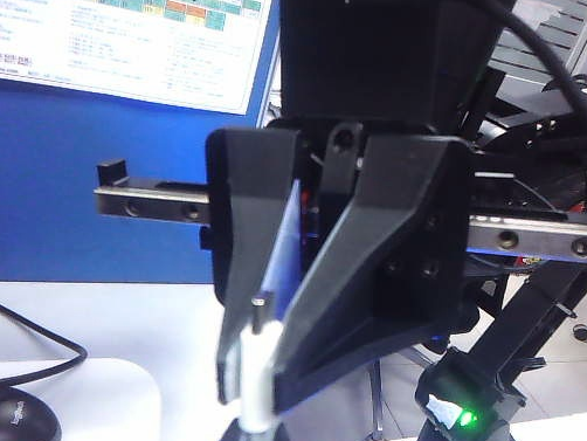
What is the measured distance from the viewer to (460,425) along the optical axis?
42.9cm

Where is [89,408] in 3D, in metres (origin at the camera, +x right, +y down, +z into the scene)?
(-0.165, 0.153, 0.439)

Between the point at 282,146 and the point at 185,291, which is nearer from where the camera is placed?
the point at 282,146

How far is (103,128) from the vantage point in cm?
44.3

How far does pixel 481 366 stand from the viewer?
44.2cm

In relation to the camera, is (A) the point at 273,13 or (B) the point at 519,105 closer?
(B) the point at 519,105

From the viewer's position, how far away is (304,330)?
0.339 ft

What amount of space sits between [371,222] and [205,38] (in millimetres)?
353

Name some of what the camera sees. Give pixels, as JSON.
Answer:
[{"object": "cable", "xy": [260, 360]}]

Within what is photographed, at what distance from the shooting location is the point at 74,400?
442 millimetres

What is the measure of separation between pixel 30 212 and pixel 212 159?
0.39 meters

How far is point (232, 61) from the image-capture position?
452 millimetres

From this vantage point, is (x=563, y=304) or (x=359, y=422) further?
(x=359, y=422)

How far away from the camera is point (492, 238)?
0.479ft

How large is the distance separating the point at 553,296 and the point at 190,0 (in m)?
0.37

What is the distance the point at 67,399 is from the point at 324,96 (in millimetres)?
381

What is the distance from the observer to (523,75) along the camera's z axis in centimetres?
127.8

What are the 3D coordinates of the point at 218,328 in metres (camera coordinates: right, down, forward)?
(-0.080, 0.115, 0.571)
